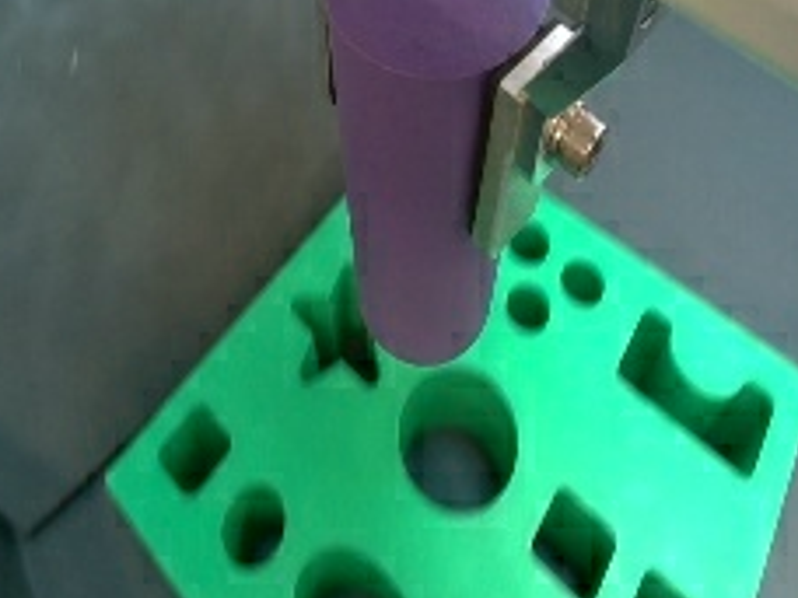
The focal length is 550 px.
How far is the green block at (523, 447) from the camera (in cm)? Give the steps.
Physical size ≈ 28.7 cm
Endpoints: (134, 447), (796, 447)
Size in pixels = 796 - 134 = 662 px
Distance from the camera = focal length · physical size / size in pixels = 550 · 28.7 / 662 = 23.8 cm
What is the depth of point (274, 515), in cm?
24.4
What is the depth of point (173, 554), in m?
0.219
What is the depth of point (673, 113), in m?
0.405
